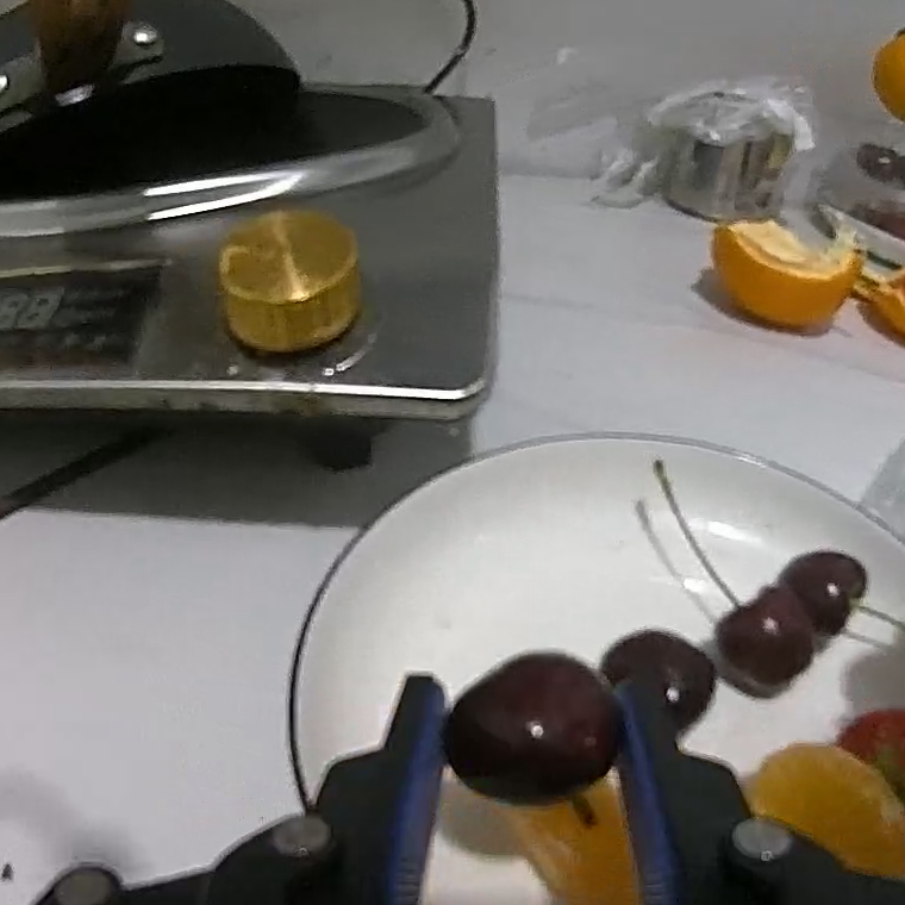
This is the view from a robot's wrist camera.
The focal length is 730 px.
Range to the dark cherry? (Unit: cm) 10.4 centimetres
How wide does the hand have to open to take the dark cherry? (Unit: cm) 2.8 centimetres
